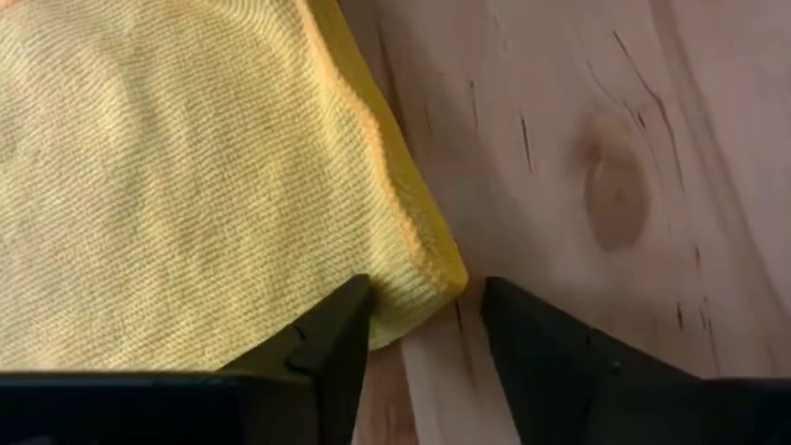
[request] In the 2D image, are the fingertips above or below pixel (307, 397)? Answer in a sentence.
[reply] The fingertips appear above pixel (307, 397) in the 2D image.
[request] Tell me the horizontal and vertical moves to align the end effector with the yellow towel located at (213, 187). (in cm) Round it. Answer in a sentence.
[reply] You'd go 6 centimeters to the left and 3 centimeters up.
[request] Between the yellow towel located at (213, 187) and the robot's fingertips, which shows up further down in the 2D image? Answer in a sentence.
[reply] The robot's fingertips are further down in the 2D image.
